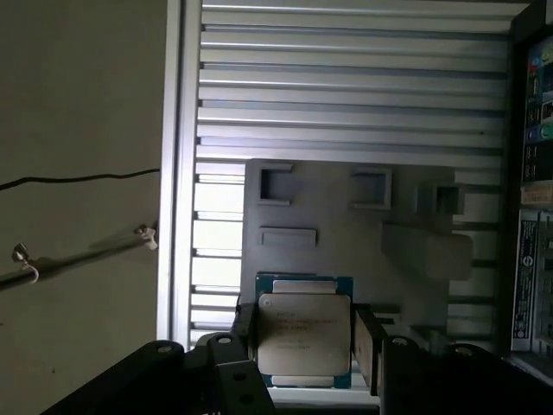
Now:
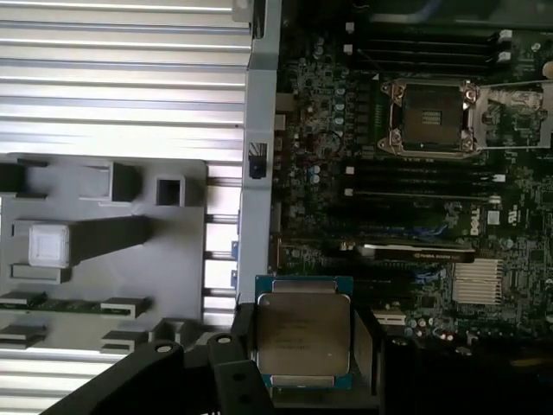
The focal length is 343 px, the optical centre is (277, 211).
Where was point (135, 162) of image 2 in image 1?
[386, 168]
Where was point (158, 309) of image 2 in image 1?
[405, 317]
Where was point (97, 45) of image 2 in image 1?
[345, 50]
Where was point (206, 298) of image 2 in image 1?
[449, 306]
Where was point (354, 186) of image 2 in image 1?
out of view
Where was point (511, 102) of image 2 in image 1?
out of view
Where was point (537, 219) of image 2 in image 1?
out of view
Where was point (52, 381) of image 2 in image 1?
[289, 389]
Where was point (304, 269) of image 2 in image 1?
out of view
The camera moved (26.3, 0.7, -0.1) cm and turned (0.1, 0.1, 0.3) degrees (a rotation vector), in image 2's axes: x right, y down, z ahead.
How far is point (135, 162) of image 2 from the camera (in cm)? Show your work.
Same point in image 1: (386, 168)
Lens distortion: small
Without the rotation = (386, 168) rotated by (-0.1, -0.1, -0.3) degrees = (385, 168)
Parallax in x = 385 - 135 = 250 px
Pixels from centre = 385 - 277 = 108 px
Depth = (focal length · move right - pixels from centre · move ahead) / parallax = (343 · 26.3 - 108 · (-0.1)) / 250 = (9020.9 - (-10.8)) / 250 = 9031.7 / 250 = 36.1 cm
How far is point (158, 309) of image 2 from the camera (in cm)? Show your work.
Same point in image 1: (405, 317)
Lens distortion: small
Without the rotation = (405, 317) rotated by (-0.1, -0.1, -0.3) degrees = (405, 317)
Parallax in x = 405 - 158 = 247 px
Pixels from centre = 405 - 277 = 128 px
Depth = (focal length · move right - pixels from centre · move ahead) / parallax = (343 · 26.3 - 128 · (-0.1)) / 247 = (9020.9 - (-12.8)) / 247 = 9033.7 / 247 = 36.6 cm
